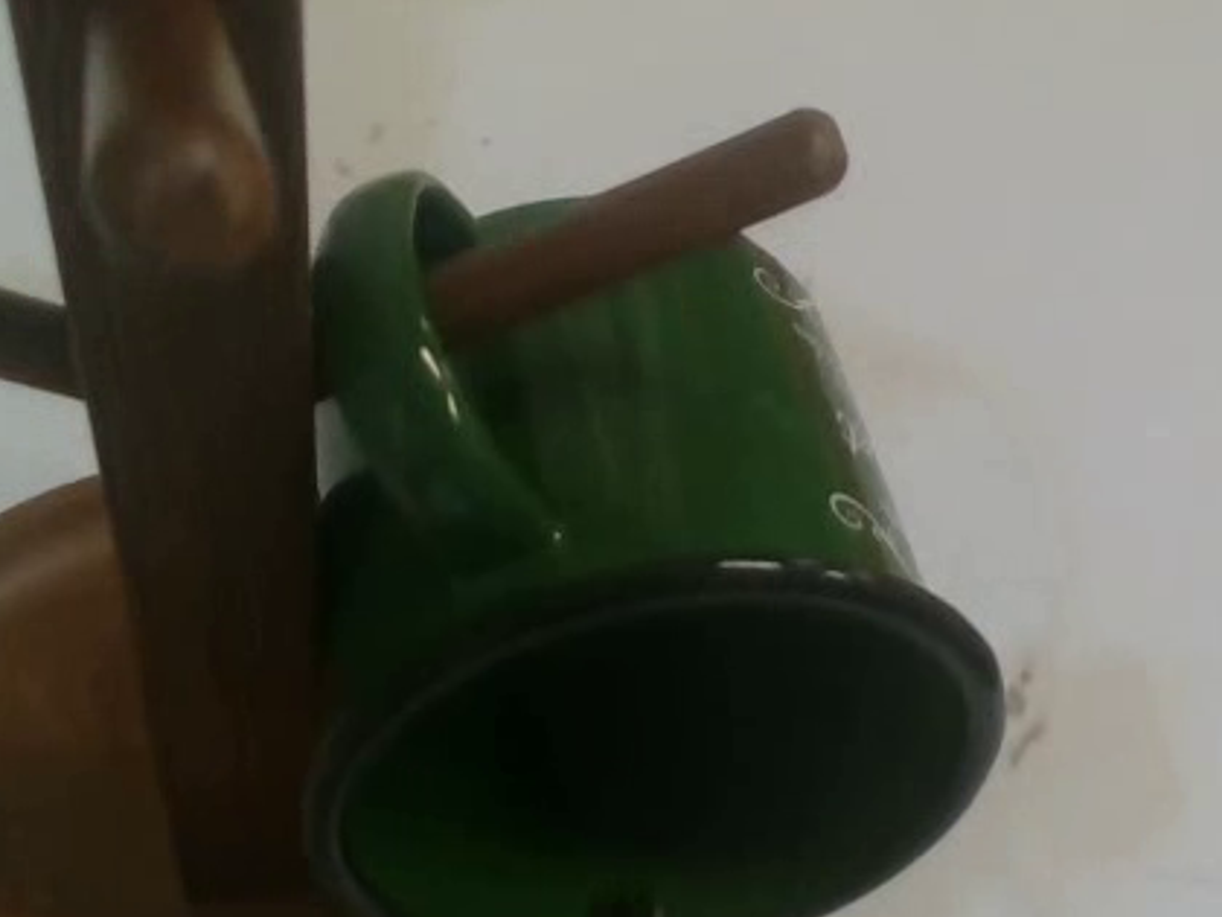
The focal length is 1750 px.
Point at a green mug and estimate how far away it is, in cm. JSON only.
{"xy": [627, 723], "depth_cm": 27.1}
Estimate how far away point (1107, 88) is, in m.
0.457
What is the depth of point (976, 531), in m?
0.377
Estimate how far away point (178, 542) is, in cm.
21.1
